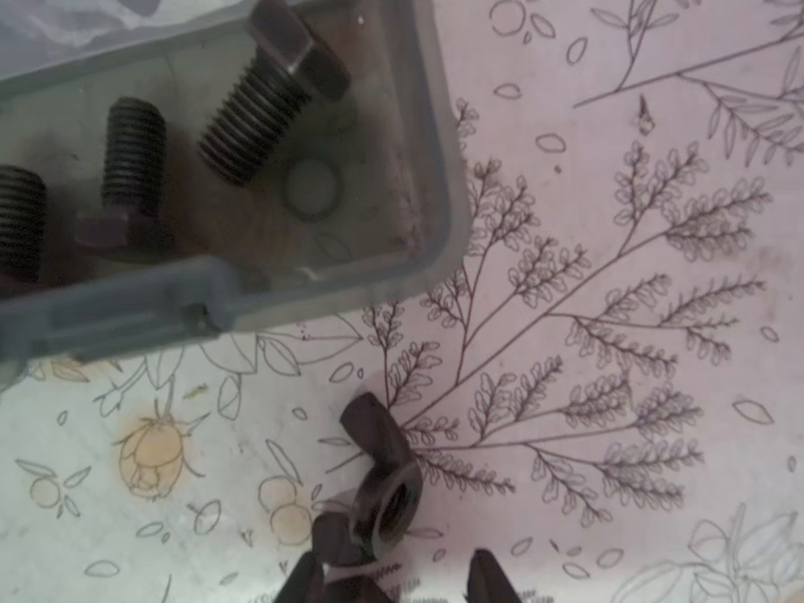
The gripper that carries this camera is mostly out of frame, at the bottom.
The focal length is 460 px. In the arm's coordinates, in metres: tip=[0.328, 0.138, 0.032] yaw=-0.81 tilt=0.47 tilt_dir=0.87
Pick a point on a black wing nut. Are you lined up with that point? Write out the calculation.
Black wing nut: at (381, 480)
Going straight down, the gripper lands at: (394, 555)
Error right in the picture ≈ -0.002 m
Error up in the picture ≈ 0.018 m
Picture right, in the arm's axes = (cos(yaw), sin(yaw)) = (cos(-0.81), sin(-0.81)) = (0.689, -0.724)
Picture up, in the arm's axes = (-sin(yaw), cos(yaw)) = (0.724, 0.689)
Move = error right · picture right + error up · picture up = -0.002 · (0.689, -0.724) + 0.018 · (0.724, 0.689) = (0.012, 0.014) m
Goal = tip + move = (0.328, 0.138) + (0.012, 0.014) = (0.340, 0.152) m
Distance to move = √(0.012² + 0.014²) = 0.018 m
Lined up (within 0.02 m)? 0.018 < 0.02, so yes
